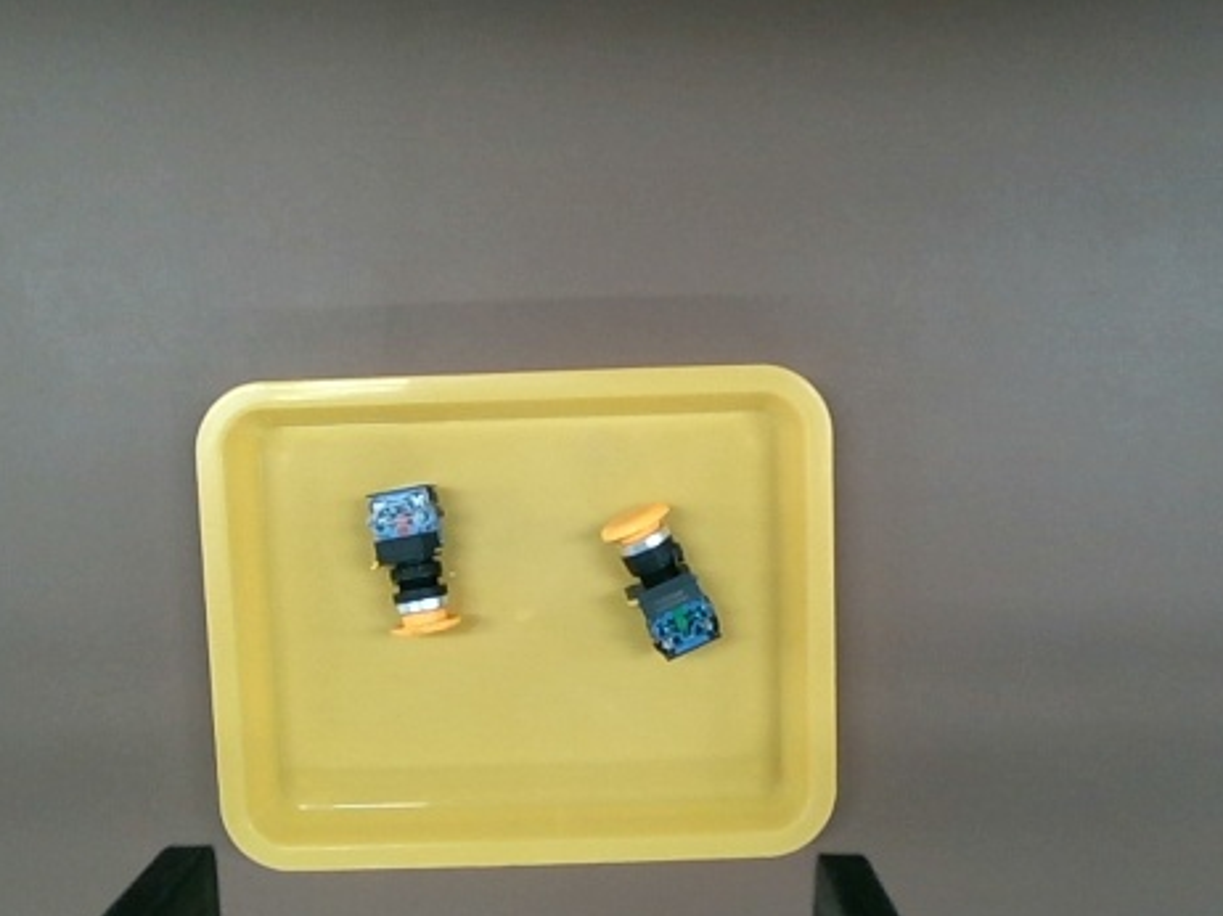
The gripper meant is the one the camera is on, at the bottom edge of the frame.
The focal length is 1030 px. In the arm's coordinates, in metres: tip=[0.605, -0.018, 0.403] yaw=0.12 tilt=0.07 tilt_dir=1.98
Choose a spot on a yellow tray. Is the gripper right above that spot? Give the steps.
Yellow tray: pixel (533, 745)
Where the gripper would land: (582, 577)
Gap right in the image ≈ -0.030 m
Gap up in the image ≈ -0.095 m
Image right, in the arm's axes = (cos(yaw), sin(yaw)) = (cos(0.12), sin(0.12)) = (0.993, 0.120)
Image up, in the arm's axes = (-sin(yaw), cos(yaw)) = (-0.120, 0.993)
Move = gap right * image right + gap up * image up = -0.030 * (0.993, 0.120) + (-0.095) * (-0.120, 0.993) = (-0.018, -0.098) m
New position = tip + move = (0.605, -0.018) + (-0.018, -0.098) = (0.587, -0.116) m
Distance to move = sqrt((-0.018)^2 + (-0.098)^2) = 0.100 m
Lined up (within 0.02 m)? 0.100 >= 0.02, so no
